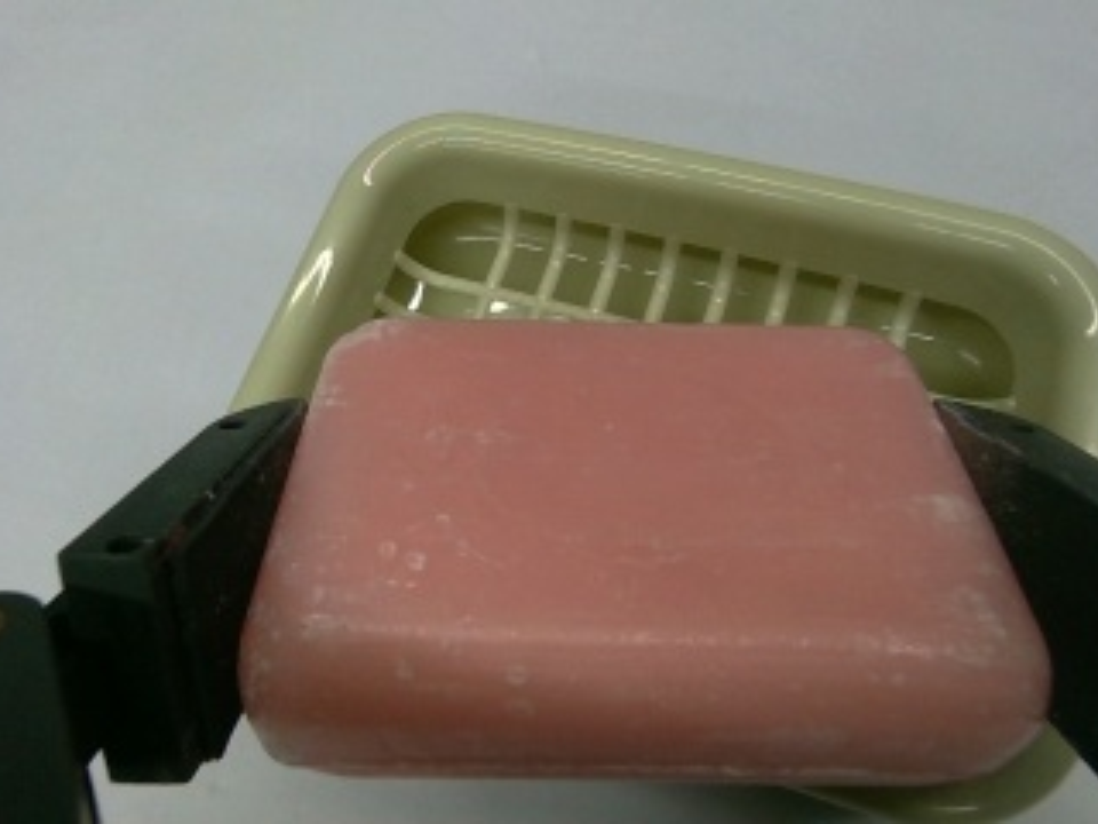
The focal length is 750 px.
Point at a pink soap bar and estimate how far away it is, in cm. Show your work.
Pixel: (636, 561)
Edge pixels: (271, 544), (1002, 559)
Size in pixels = √((1002 − 271)² + (559 − 544)²) = 731 px
Real size ≈ 6.8 cm
Depth = focal length × real size ÷ size in pixels = 750 × 6.8 ÷ 731 = 7.0 cm
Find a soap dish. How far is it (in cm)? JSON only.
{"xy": [499, 218], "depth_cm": 13.4}
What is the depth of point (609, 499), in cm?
7.1
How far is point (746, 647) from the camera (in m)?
0.062
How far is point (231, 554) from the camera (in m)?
0.072
